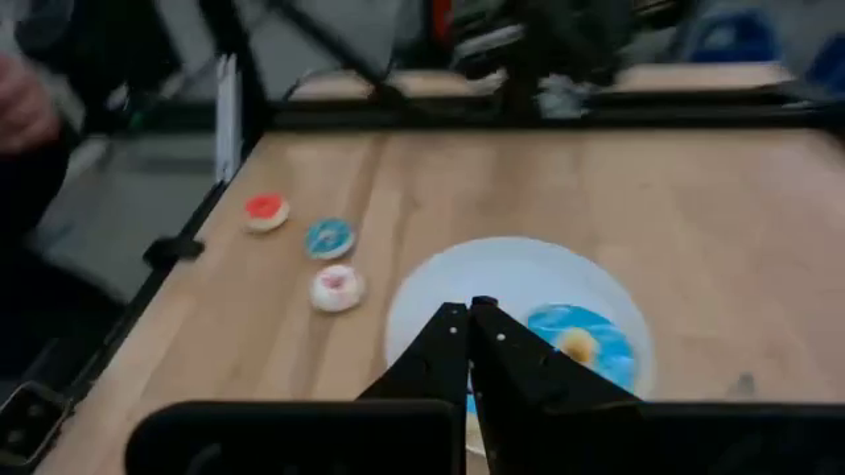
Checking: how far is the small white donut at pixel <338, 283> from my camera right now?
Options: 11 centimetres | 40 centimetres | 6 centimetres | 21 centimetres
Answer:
40 centimetres
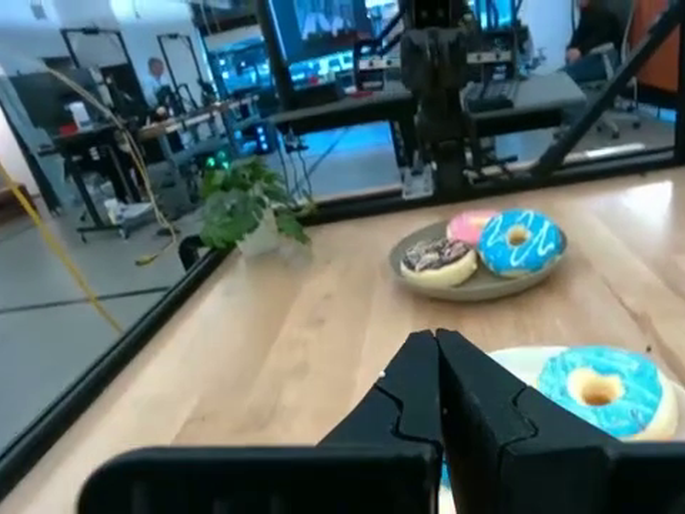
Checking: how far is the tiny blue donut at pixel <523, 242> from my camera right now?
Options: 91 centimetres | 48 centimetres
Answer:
48 centimetres
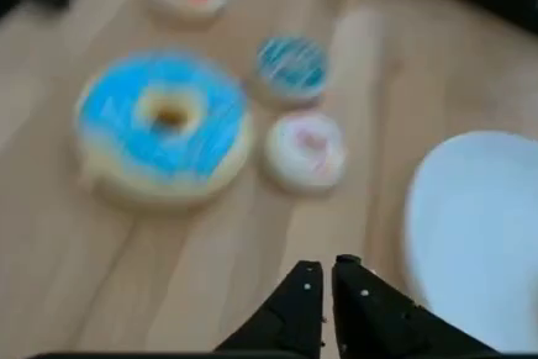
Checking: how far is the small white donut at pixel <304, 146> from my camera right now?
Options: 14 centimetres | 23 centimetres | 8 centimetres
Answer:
23 centimetres
